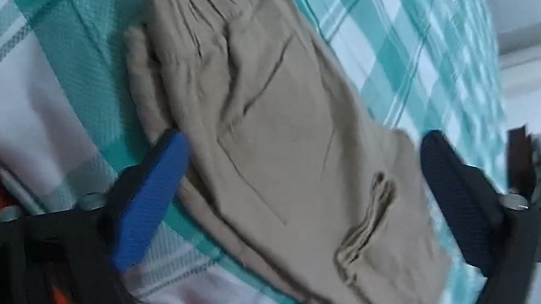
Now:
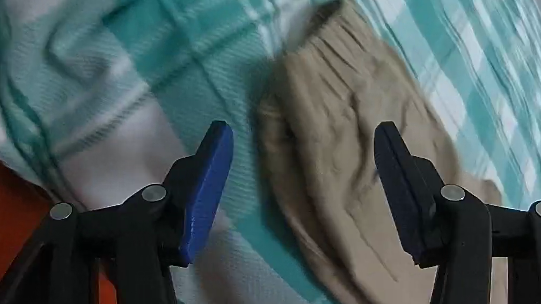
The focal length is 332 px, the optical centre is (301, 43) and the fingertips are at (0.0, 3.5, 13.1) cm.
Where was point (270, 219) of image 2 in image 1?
[135, 145]
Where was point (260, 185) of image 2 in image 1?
[125, 109]
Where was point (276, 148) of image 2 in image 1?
[140, 72]
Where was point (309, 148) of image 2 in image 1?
[171, 71]
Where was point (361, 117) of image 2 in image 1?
[232, 47]
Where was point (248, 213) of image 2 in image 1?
[114, 139]
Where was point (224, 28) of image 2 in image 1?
out of view
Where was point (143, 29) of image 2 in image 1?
out of view
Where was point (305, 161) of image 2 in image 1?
[168, 84]
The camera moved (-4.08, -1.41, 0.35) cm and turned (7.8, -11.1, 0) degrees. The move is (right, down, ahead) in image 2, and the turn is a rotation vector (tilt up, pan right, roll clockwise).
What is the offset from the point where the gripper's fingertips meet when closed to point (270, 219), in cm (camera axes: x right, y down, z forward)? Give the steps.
In image 1: (135, 145)
Lens distortion: too large to triangulate
Depth ≈ 15.3 cm
Right of the camera ≈ -1.6 cm
Down from the camera ≈ 9.1 cm
From the fingertips = (right, down, depth) - fingertips = (-1.6, 9.1, 15.3) - (0.0, 3.5, 13.1) = (-1.6, 5.6, 2.2) cm
If I closed now, would that point be between the fingertips? no
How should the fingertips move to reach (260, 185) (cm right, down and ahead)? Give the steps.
In image 1: (125, 109)
Lens distortion: too large to triangulate
Depth ≈ 15.6 cm
Right of the camera ≈ -2.1 cm
Down from the camera ≈ 7.2 cm
From the fingertips = (right, down, depth) - fingertips = (-2.1, 7.2, 15.6) - (0.0, 3.5, 13.1) = (-2.1, 3.7, 2.5) cm
If I closed now, would that point be between the fingertips? no
